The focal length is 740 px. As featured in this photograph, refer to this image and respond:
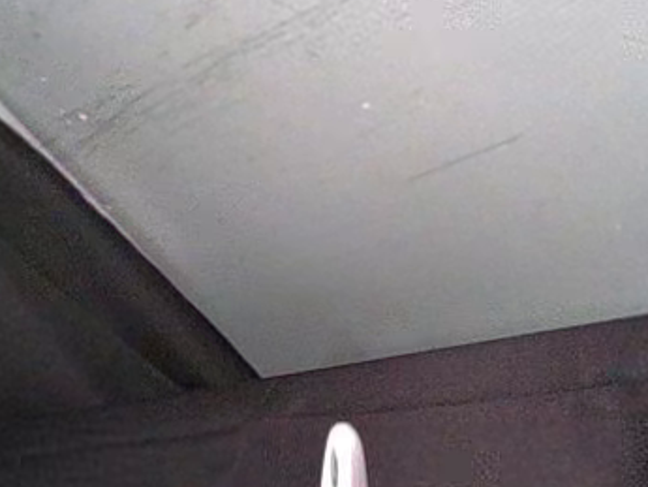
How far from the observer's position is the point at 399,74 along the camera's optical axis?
0.673 metres

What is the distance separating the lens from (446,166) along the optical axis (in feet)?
2.379

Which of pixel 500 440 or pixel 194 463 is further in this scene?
pixel 194 463

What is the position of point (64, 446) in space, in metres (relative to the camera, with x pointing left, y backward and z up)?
(0.237, -0.652, -0.186)

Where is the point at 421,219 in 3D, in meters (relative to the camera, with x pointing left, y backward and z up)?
(-0.099, -0.780, 0.024)

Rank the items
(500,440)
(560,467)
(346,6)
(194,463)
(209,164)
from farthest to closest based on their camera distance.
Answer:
(209,164) > (346,6) > (194,463) > (500,440) > (560,467)

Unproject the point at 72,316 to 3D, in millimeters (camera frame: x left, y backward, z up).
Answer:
(329, -941, -96)

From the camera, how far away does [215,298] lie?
3.265 feet

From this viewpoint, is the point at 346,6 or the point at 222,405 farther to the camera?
the point at 346,6

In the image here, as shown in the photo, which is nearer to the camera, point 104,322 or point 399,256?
point 399,256

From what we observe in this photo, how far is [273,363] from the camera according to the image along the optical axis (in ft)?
3.466

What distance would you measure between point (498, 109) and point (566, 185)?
3.87 inches

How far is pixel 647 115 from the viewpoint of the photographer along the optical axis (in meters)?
0.627

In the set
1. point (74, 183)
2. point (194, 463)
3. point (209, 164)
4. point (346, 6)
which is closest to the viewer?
point (194, 463)

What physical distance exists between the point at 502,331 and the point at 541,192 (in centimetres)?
20.7

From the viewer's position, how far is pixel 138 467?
0.551 meters

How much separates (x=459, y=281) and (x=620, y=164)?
8.74 inches

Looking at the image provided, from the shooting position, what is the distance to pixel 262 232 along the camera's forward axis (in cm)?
87.5

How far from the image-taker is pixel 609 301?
0.776 meters

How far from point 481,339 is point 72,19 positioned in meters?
0.573

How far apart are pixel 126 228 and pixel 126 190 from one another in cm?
6.5

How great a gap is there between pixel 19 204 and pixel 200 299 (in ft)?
0.884

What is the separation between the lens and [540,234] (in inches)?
29.36
